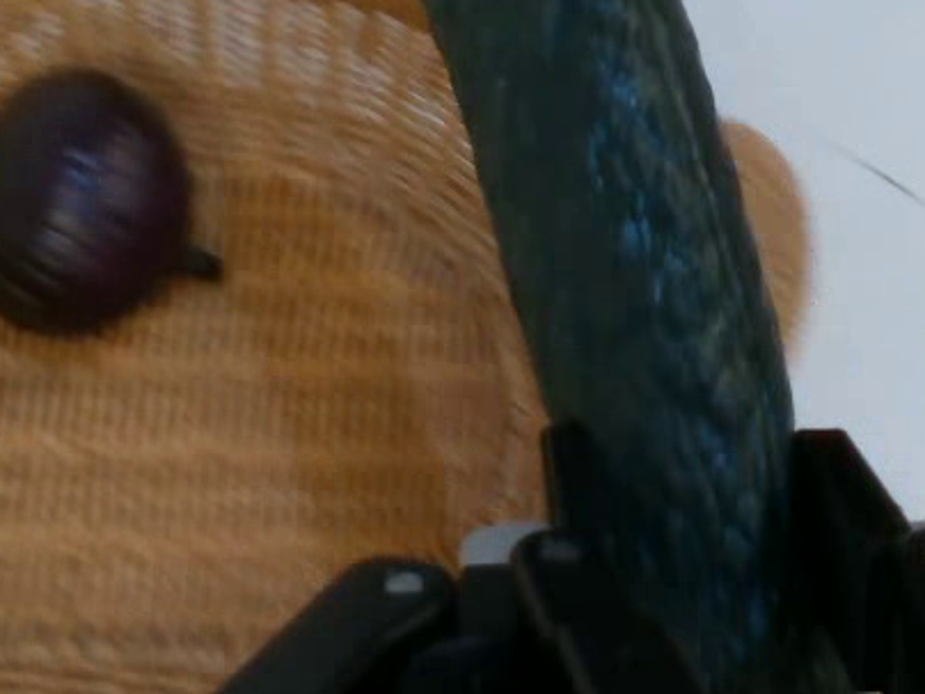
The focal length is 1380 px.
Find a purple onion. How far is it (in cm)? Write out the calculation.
Location: (74, 198)
Endpoints: (20, 87), (121, 315)
Span in the image = sqrt((121 - 20)**2 + (315 - 87)**2) = 249 px
Physical span ~ 7.5 cm
Distance = focal length * physical span / span in the image = 1380 * 7.5 / 249 = 41.6 cm
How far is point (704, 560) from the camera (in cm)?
16.4
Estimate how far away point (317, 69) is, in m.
0.475
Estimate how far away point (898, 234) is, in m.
0.487
